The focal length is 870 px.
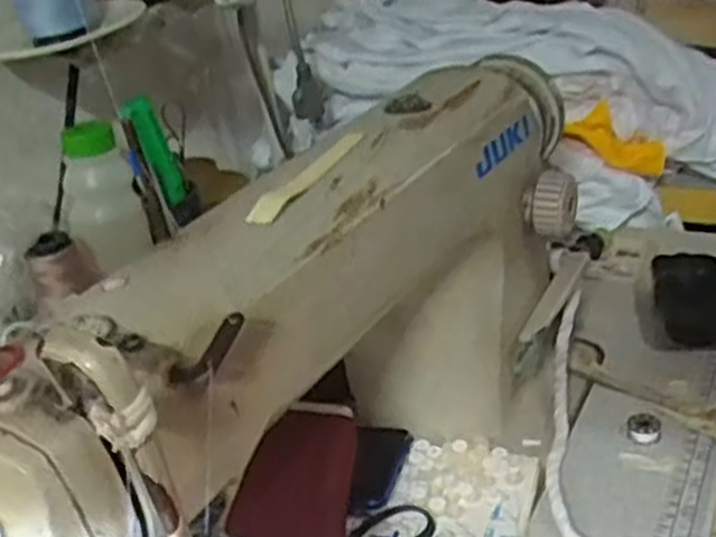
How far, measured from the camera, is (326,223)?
388mm

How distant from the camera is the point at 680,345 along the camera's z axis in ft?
2.10

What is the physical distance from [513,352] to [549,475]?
3.73 inches

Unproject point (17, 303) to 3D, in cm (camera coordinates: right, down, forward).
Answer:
(-26.4, 2.7, 67.9)

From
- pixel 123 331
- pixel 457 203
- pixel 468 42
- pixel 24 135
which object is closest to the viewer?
pixel 123 331

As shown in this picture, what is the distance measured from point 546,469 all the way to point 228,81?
1.852ft

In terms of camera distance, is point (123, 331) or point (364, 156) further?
point (364, 156)

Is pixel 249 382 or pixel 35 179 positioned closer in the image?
pixel 249 382

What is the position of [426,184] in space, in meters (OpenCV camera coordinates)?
(0.037, -0.045, 0.462)

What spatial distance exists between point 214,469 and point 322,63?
22.74 inches

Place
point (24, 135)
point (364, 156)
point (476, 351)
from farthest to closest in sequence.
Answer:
point (24, 135), point (476, 351), point (364, 156)

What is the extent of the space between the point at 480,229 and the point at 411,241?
0.09m

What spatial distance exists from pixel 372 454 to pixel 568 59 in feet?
1.50

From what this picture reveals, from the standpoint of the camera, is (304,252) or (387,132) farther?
(387,132)

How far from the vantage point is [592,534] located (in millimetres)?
480

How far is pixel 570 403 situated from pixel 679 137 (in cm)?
38.2

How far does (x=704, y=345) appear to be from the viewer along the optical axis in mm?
638

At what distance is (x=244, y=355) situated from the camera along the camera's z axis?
0.33 meters

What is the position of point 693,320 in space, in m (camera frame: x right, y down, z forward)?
(0.257, 0.039, 0.663)

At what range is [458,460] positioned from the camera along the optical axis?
1.801 ft

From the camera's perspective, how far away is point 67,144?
0.68m

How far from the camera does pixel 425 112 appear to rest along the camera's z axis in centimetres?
49.7

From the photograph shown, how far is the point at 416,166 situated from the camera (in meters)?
0.46
